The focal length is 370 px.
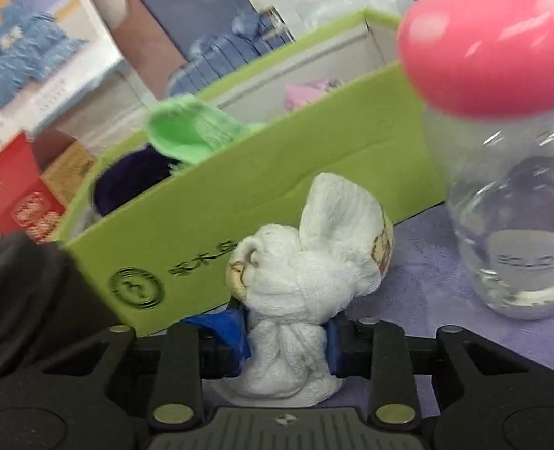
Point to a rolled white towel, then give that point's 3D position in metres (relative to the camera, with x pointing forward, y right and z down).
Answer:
(313, 246), at (0.124, 0.012, 0.007)

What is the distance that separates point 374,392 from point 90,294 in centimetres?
10.4

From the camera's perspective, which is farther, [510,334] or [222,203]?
[222,203]

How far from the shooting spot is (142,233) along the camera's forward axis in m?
0.199

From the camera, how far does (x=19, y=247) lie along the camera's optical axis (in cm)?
10.9

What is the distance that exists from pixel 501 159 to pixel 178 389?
0.320 feet

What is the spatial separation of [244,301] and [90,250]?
0.421 feet

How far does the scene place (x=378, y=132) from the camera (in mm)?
174

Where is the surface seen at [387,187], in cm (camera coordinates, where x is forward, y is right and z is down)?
(19.4, 5.8, -2.0)

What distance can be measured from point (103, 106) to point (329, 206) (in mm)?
395

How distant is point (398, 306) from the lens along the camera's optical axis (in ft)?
0.571

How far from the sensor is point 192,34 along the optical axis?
0.374m

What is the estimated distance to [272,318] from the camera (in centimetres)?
11.7

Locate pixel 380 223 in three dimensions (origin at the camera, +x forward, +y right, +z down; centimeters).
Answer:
(13.2, 3.7, 0.0)

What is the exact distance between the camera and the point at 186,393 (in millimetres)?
65

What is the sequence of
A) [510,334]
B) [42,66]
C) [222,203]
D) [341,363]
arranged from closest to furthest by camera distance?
[341,363] → [510,334] → [222,203] → [42,66]

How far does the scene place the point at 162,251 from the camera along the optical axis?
208 mm
